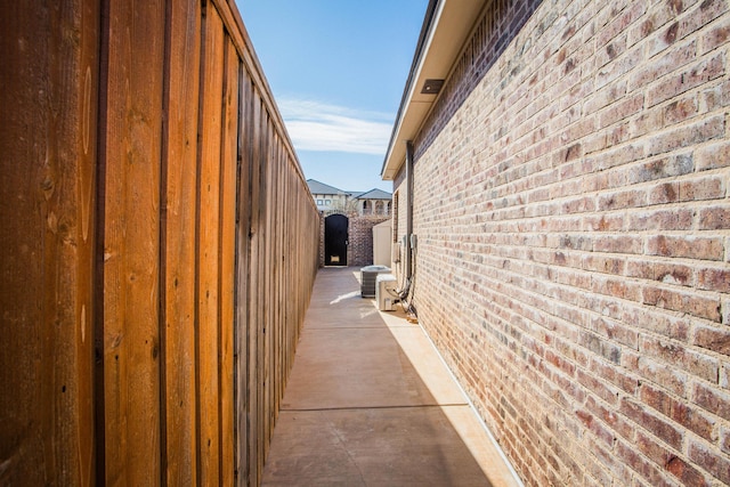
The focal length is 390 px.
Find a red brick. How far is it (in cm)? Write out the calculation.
Pixel: (687, 246)
Endpoints: (647, 244), (723, 249)
Span in the image = √((723 - 647)² + (249 - 244)²) = 76 px
True span ≈ 18.5 cm
Depth = focal length · true span / span in the image = 390 · 18.5 / 76 = 94.9 cm
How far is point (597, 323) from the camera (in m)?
1.034
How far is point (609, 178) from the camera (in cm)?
102.3
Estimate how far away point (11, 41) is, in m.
0.796
